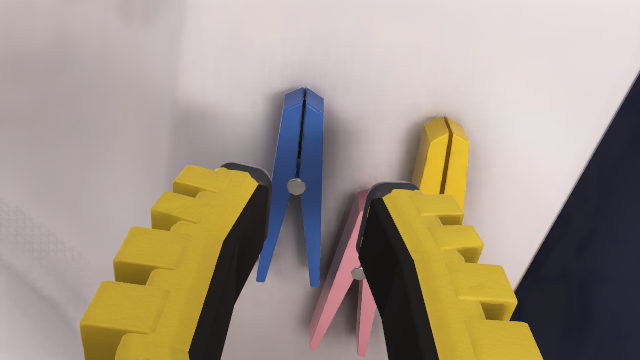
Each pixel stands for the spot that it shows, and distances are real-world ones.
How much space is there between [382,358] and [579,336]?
0.120 meters

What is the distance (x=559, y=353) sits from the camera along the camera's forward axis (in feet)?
0.959

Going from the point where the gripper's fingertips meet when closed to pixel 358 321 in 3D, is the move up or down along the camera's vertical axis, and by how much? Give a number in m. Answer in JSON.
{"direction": "down", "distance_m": 0.034}

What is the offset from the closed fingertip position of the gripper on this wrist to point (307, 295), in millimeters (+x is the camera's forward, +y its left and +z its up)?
(81, 3, -26)

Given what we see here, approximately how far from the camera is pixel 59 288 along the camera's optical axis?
11.18 inches

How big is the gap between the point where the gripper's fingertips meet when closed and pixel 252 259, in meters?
0.014

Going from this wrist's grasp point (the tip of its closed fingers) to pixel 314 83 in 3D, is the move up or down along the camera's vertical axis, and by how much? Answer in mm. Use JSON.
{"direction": "up", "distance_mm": 43}

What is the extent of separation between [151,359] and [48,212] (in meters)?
0.213

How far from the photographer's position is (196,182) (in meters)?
0.117

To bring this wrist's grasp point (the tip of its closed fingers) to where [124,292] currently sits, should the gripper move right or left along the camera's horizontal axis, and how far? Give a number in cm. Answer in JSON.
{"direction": "left", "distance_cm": 3.0}

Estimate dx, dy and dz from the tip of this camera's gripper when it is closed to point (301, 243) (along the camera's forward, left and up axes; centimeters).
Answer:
(6.8, 0.5, -0.6)

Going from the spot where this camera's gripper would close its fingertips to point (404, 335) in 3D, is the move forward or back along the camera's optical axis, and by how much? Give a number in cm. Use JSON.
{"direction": "back", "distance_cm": 2.0}

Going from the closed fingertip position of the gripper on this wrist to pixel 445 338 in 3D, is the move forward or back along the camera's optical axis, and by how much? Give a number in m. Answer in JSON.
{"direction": "back", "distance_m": 0.029}

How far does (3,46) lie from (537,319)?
303 mm

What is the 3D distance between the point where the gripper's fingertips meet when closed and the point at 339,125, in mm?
55

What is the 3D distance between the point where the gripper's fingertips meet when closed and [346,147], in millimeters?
55

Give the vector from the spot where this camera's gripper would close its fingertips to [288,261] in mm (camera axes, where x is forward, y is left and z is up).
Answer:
(73, 10, -13)

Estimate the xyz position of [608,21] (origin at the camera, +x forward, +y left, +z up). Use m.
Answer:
(0.148, -0.076, 0.042)

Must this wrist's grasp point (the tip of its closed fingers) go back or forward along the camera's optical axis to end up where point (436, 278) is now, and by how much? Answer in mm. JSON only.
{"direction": "back", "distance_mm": 18}

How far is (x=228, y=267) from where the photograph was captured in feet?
0.333
